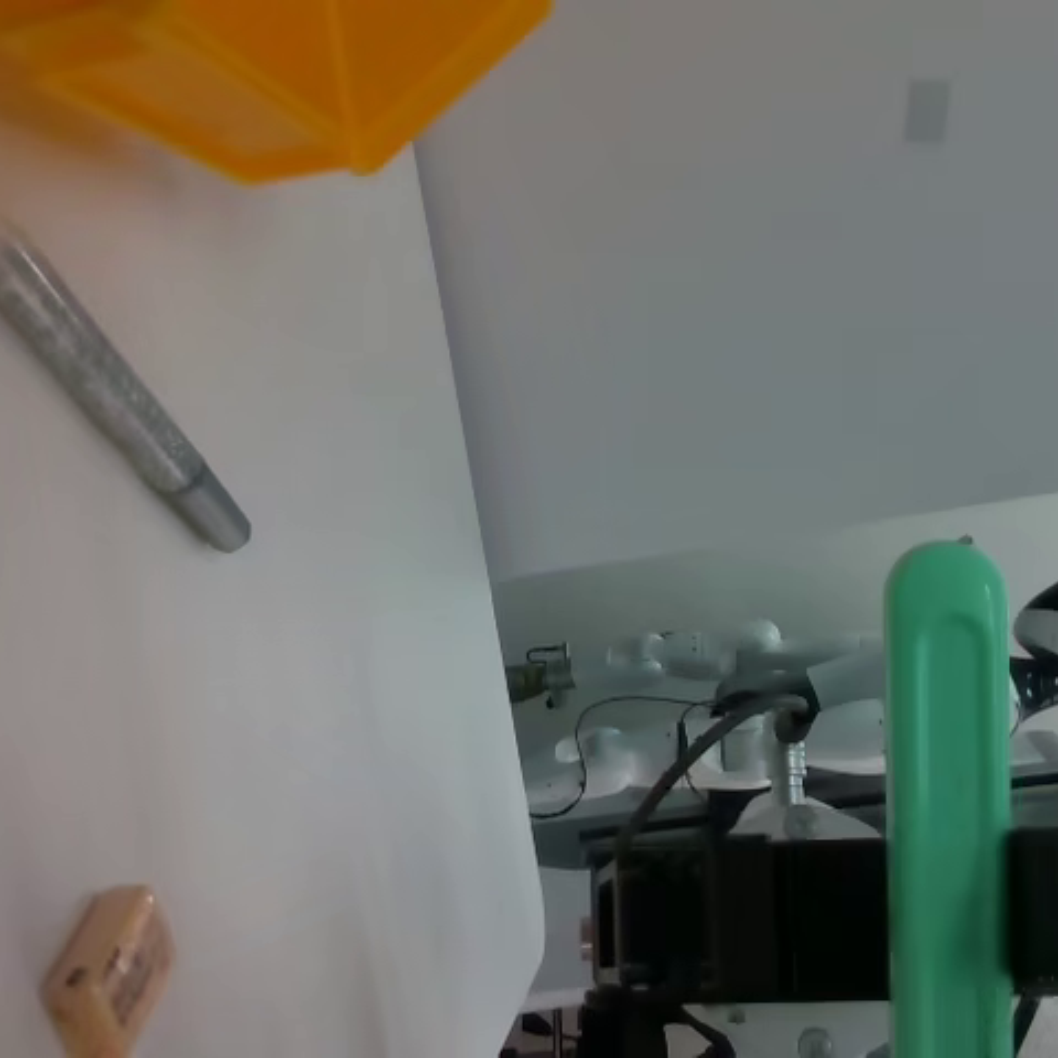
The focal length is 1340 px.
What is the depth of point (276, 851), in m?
0.396
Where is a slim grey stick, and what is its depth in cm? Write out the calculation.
Position in the image: (113, 397)
Edge pixels: (84, 411), (134, 368)
Apparent size = √((134 − 84)² + (411 − 368)²) = 66 px
Physical size ≈ 1.6 cm
Depth = focal length × physical size ÷ apparent size = 1340 × 1.6 ÷ 66 = 32.5 cm
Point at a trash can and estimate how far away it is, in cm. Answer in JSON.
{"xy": [258, 76], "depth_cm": 30.5}
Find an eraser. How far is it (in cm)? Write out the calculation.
Position in the image: (109, 966)
Edge pixels: (62, 949), (159, 998)
Apparent size = √((159 − 62)² + (998 − 949)²) = 109 px
Physical size ≈ 2.4 cm
Depth = focal length × physical size ÷ apparent size = 1340 × 2.4 ÷ 109 = 29.5 cm
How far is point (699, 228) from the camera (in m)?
0.700
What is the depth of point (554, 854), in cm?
200.3
